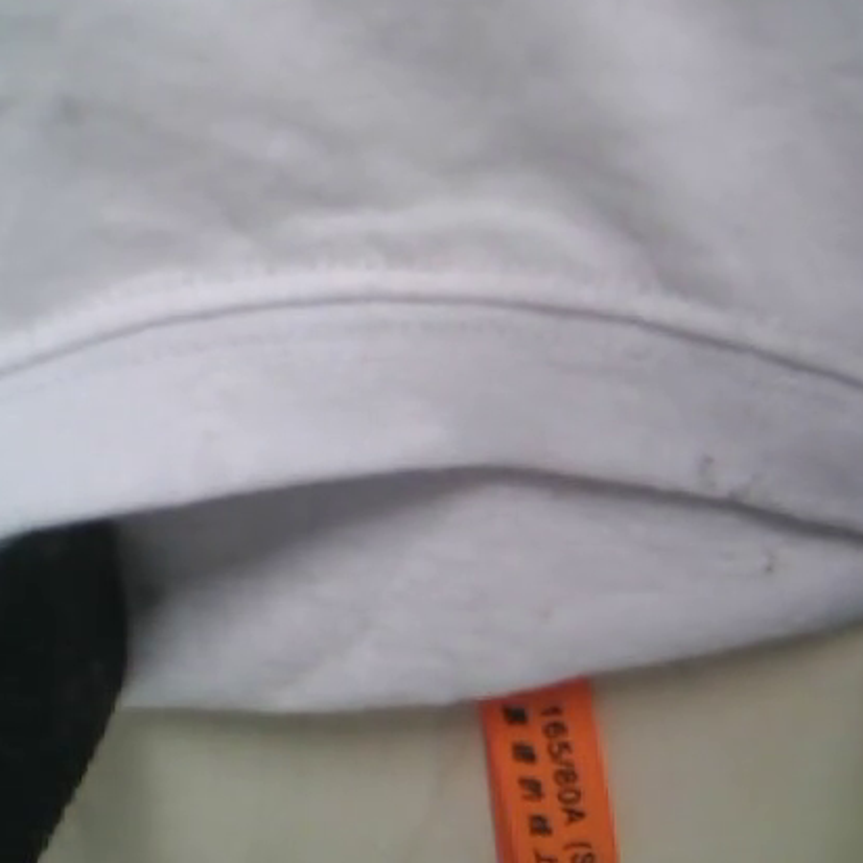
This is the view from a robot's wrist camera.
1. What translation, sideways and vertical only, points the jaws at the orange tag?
Right: 1 millimeter / down: 17 millimeters.
